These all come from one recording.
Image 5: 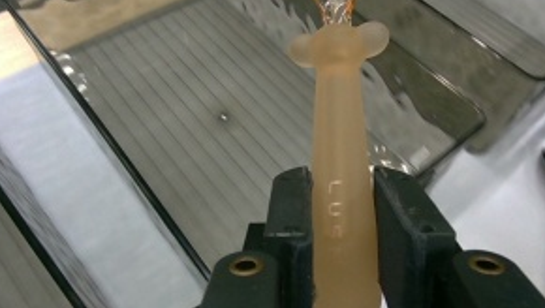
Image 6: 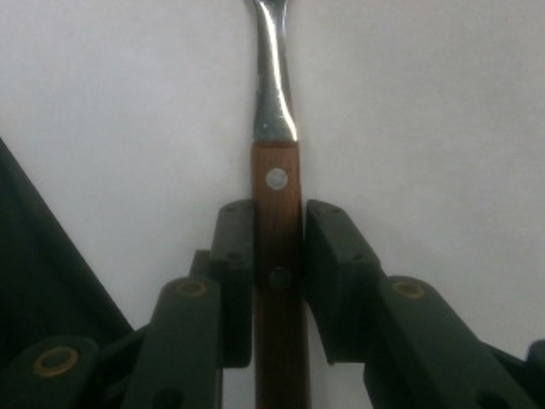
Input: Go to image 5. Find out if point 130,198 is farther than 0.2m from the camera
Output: Yes
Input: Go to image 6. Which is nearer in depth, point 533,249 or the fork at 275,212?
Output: fork at 275,212
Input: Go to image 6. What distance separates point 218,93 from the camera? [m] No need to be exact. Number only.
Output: 0.11
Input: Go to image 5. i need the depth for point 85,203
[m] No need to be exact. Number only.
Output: 0.25
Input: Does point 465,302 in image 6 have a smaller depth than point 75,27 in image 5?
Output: Yes
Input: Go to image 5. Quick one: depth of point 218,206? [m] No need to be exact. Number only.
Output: 0.25
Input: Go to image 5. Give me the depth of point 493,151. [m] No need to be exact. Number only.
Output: 0.28
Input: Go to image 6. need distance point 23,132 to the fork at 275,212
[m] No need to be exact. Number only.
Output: 0.08
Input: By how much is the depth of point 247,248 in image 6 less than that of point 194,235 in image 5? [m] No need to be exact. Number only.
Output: 0.16
